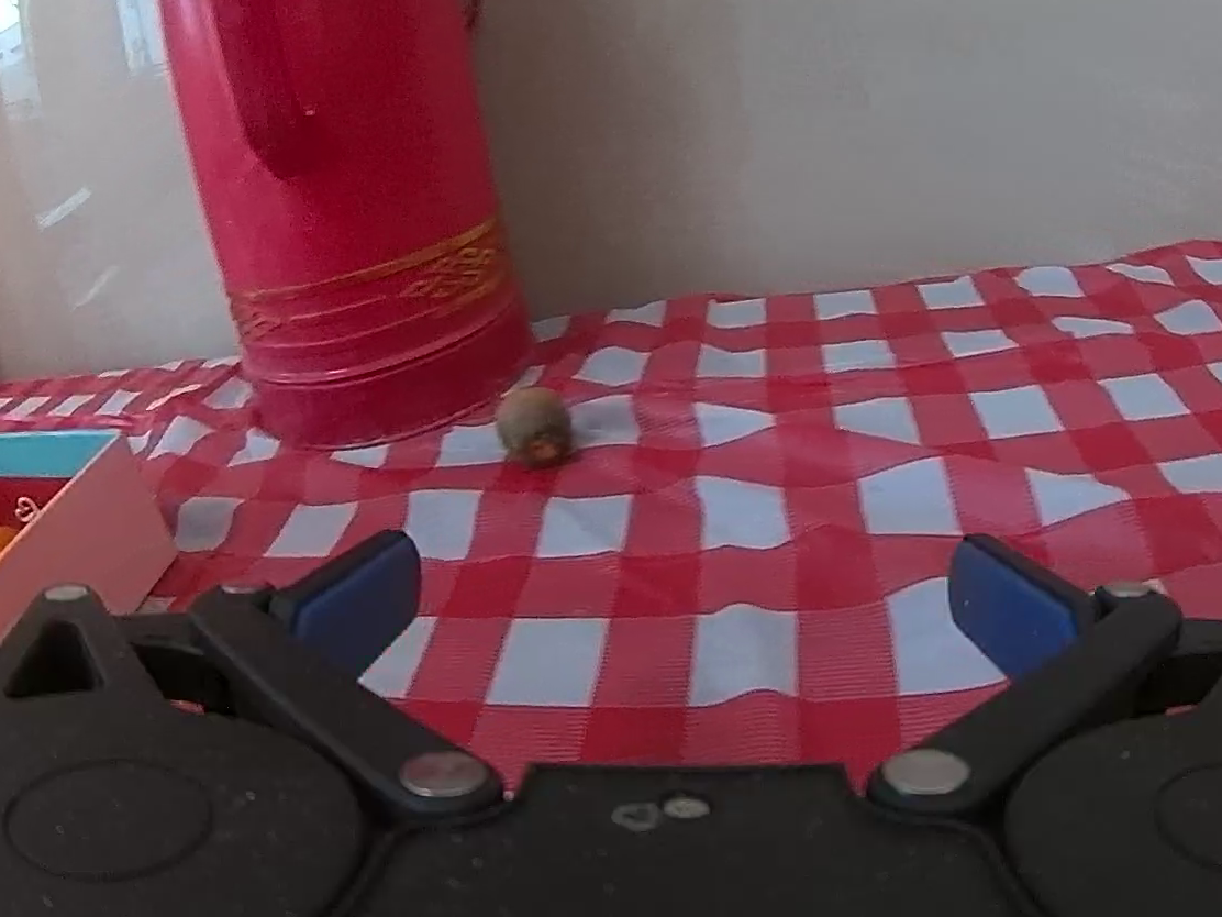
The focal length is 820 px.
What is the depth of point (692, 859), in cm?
4.9
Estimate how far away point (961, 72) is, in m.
0.412
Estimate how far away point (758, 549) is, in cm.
24.9
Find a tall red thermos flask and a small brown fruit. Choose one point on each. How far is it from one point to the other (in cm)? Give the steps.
Tall red thermos flask: at (346, 63), depth ≈ 29.1 cm
Small brown fruit: at (539, 426), depth ≈ 30.3 cm
Offset across the image ≈ 16.2 cm
Depth offset = 30.3 − 29.1 = 1.2 cm
Total distance = √(offset across the image² + depth offset²) = √(16.2² + 1.2²) = 16.2 cm
